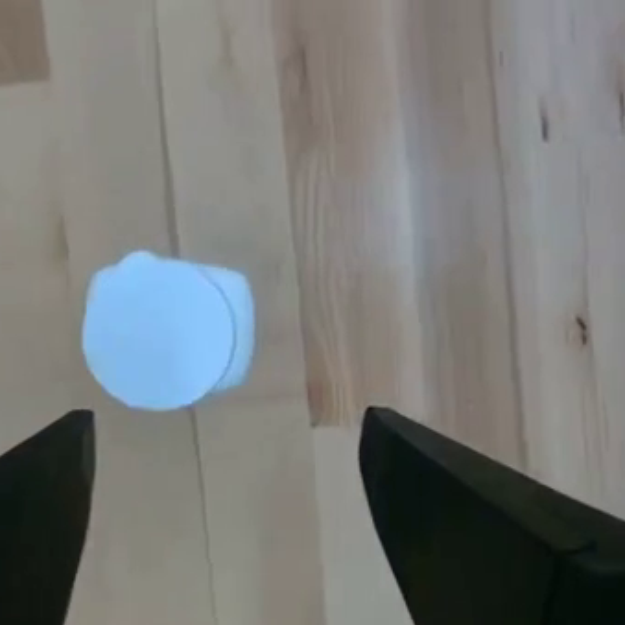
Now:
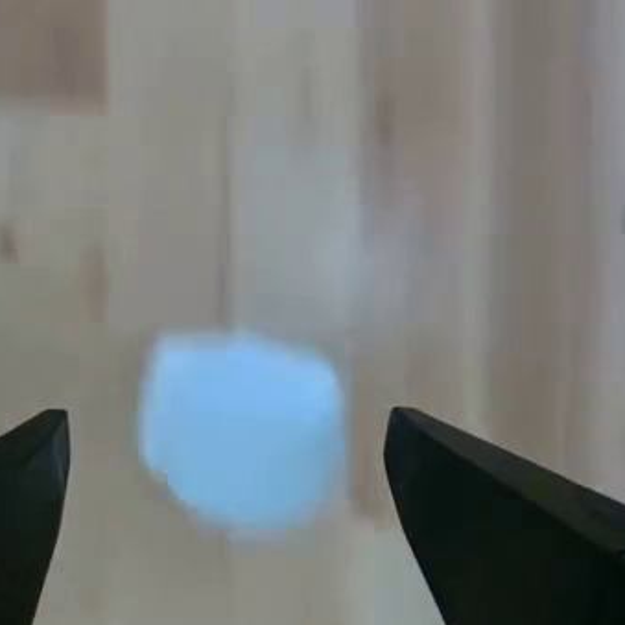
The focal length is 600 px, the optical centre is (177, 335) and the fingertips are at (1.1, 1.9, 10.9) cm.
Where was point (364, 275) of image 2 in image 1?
[294, 200]
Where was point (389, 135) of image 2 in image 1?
[306, 67]
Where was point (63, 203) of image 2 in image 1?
[22, 171]
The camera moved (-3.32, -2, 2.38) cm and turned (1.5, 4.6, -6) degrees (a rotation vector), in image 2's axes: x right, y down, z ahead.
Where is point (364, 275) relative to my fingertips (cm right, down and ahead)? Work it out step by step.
Match in image 1: (294, 200)
Lens distortion: small
With the camera's turn undone = (294, 200) rotated by (-1.5, -4.6, 6) degrees = (257, 228)
Parallax in x = 257 - 364 = -107 px
Pixels from centre = 257 - 177 = 80 px
Depth = (focal length * move right - pixels from centre * move ahead) / parallax = (600 * (-3.32) - 80 * 2.38) / (-107) = (-1992 - 190.4) / (-107) = -2182.4 / (-107) = 20.4 cm
Right of the camera = (x - centre x) * depth / focal length = (364 - 177) * 20.4 / 600 = 6.4 cm
Down from the camera = (y - centre y) * depth / focal length = (275 - 335) * 20.4 / 600 = -2.0 cm
Offset = (right, down, depth) - fingertips = (6.4, -2.0, 20.4) - (1.1, 1.9, 10.9) = (5.3, -3.9, 9.5) cm
Is that point where the fingertips would close? no
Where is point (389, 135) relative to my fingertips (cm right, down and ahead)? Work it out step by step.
Match in image 1: (306, 67)
Lens distortion: small
With the camera's turn undone = (306, 67) rotated by (-1.5, -4.6, 6) degrees = (281, 102)
Parallax in x = 281 - 389 = -108 px
Pixels from centre = 281 - 177 = 104 px
Depth = (focal length * move right - pixels from centre * move ahead) / parallax = (600 * (-3.32) - 104 * 2.38) / (-108) = (-1992 - 247.52) / (-108) = -2239.52 / (-108) = 20.7 cm
Right of the camera = (x - centre x) * depth / focal length = (389 - 177) * 20.7 / 600 = 7.3 cm
Down from the camera = (y - centre y) * depth / focal length = (135 - 335) * 20.7 / 600 = -6.9 cm
Offset = (right, down, depth) - fingertips = (7.3, -6.9, 20.7) - (1.1, 1.9, 10.9) = (6.2, -8.8, 9.8) cm
Is that point where the fingertips would close? no
